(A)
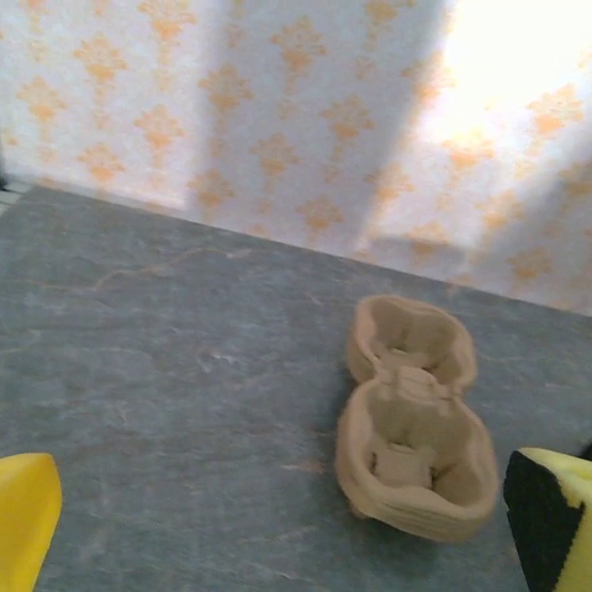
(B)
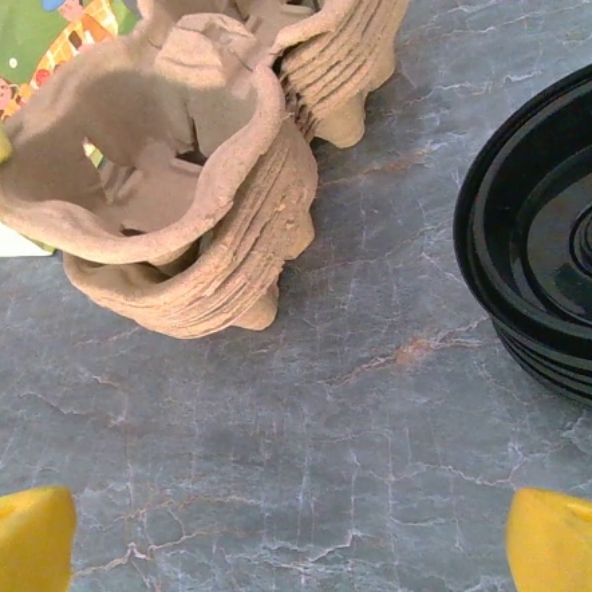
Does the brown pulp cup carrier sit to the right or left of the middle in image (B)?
Left.

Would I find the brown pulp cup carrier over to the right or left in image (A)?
Right.

